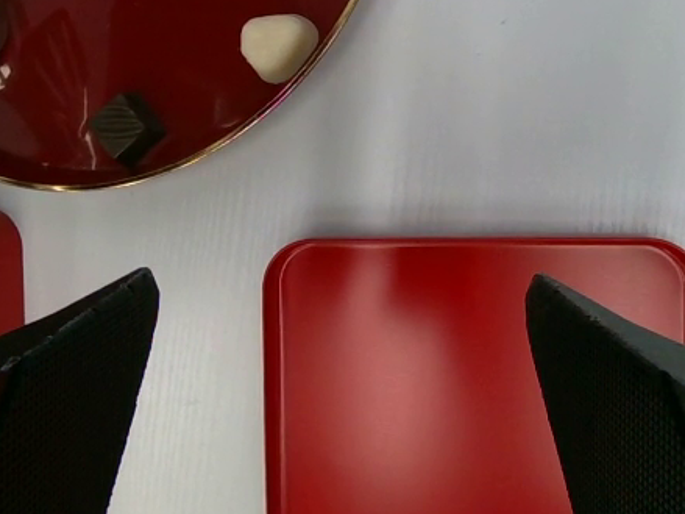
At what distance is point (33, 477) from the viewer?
0.097 meters

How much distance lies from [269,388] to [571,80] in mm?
191

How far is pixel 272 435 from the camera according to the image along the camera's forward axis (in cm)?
28.9

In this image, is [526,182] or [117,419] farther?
[526,182]

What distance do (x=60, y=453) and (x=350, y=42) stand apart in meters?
0.216

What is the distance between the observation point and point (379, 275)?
274 mm

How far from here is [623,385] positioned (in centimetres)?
10.0

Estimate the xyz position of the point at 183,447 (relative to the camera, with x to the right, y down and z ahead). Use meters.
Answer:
(-0.077, 0.092, 0.303)

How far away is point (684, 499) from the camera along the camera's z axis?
0.271ft

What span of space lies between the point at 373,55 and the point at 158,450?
0.705ft

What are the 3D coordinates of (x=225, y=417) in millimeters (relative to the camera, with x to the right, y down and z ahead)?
(-56, 76, 297)

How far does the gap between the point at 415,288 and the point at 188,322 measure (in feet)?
0.363

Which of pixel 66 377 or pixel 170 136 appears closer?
pixel 66 377

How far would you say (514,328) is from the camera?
266 mm

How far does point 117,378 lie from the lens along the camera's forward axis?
0.421 feet

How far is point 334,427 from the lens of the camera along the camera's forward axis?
285mm

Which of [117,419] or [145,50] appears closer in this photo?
[117,419]

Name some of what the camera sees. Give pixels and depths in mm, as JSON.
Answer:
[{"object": "lid", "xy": [473, 372], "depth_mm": 271}, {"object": "table", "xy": [598, 44], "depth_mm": 250}, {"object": "cream-white chocolate", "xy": [278, 44], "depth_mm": 257}, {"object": "dark brown ridged chocolate", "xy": [125, 127], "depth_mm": 275}]
